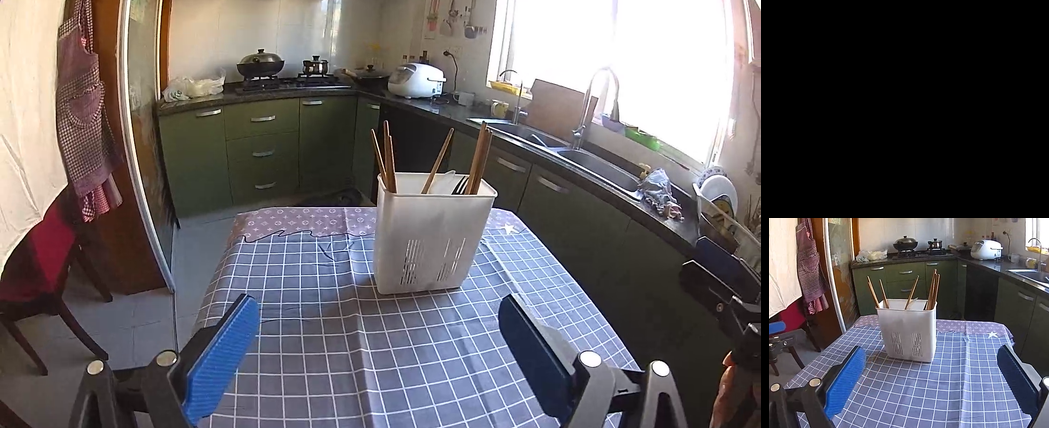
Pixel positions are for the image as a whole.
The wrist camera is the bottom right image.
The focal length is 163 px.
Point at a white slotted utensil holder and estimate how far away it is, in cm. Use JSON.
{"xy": [908, 330], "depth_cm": 38.2}
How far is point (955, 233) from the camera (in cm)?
228.8
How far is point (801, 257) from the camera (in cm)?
100.5
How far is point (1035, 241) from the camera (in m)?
1.292
